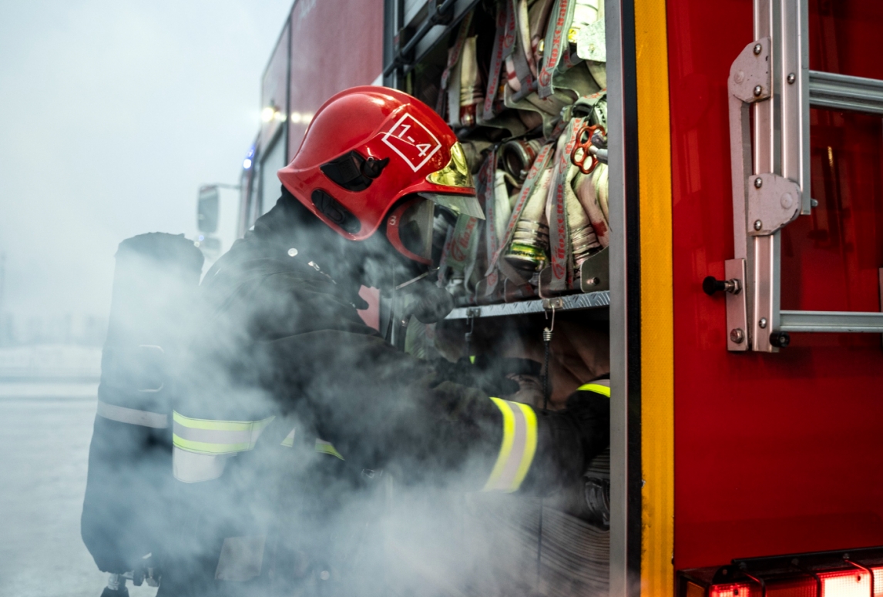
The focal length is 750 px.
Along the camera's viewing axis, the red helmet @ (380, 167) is 1.27 m out.
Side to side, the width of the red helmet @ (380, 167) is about 0.26 m.
